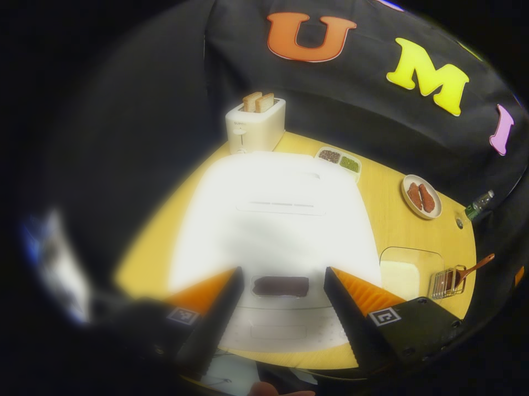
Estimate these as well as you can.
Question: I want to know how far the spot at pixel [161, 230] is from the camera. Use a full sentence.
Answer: Measured from the camera, the spot at pixel [161, 230] is 14.2 inches away.

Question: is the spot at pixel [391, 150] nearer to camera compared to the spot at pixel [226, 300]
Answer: no

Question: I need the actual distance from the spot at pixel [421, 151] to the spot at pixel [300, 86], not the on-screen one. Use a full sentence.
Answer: In the real scene, the spot at pixel [421, 151] and the spot at pixel [300, 86] are separated by 22.2 inches, point to point.

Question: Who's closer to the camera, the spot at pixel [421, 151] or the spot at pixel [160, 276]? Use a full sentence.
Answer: Measured from the camera, the closer of the spot at pixel [421, 151] and the spot at pixel [160, 276] is the spot at pixel [160, 276].

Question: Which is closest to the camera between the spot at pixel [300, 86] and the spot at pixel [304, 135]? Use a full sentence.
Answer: From the camera's viewpoint, the closer of the spot at pixel [300, 86] and the spot at pixel [304, 135] is the spot at pixel [300, 86].

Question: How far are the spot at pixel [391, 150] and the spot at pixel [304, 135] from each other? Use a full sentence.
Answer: The spot at pixel [391, 150] and the spot at pixel [304, 135] sit about 14.4 inches from each other.

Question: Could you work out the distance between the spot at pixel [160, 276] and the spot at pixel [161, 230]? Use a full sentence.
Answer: The vector from the spot at pixel [160, 276] to the spot at pixel [161, 230] has a length of 4.8 inches.

